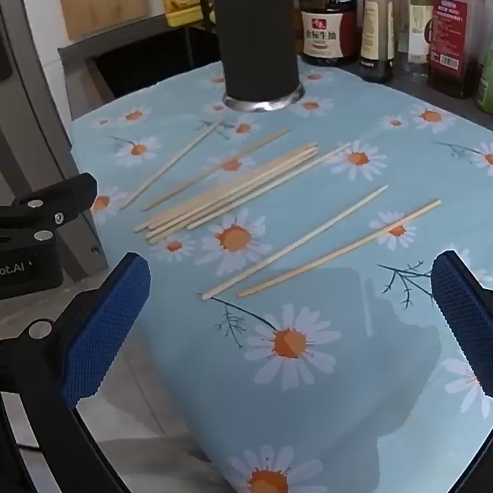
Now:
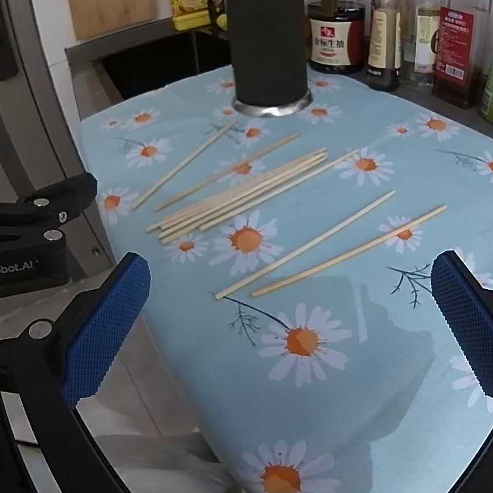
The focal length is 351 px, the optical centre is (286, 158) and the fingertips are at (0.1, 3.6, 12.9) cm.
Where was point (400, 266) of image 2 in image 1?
[391, 264]
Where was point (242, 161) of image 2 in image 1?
[231, 157]
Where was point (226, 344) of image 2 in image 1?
[213, 346]
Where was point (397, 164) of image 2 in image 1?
[390, 157]
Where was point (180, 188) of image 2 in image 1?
[169, 186]
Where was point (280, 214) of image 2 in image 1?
[269, 211]
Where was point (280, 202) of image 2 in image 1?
[269, 199]
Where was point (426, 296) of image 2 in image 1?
[419, 295]
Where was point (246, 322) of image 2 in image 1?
[233, 323]
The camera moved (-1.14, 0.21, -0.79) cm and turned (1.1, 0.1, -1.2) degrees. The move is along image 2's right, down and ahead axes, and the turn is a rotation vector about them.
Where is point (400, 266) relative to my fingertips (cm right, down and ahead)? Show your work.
Same point in image 1: (391, 264)
Lens distortion: too large to triangulate
Estimated depth ≈ 25.6 cm
Right of the camera ≈ 9.0 cm
Down from the camera ≈ 8.5 cm
From the fingertips = (right, down, depth) - fingertips = (9.0, 8.5, 25.6) - (0.1, 3.6, 12.9) = (8.9, 4.9, 12.7) cm
Between the fingers? no
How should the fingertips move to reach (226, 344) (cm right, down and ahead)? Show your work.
Same point in image 1: (213, 346)
Lens distortion: too large to triangulate
Estimated depth ≈ 21.1 cm
Right of the camera ≈ -4.0 cm
Down from the camera ≈ 12.6 cm
From the fingertips = (right, down, depth) - fingertips = (-4.0, 12.6, 21.1) - (0.1, 3.6, 12.9) = (-4.1, 9.0, 8.2) cm
Between the fingers? no
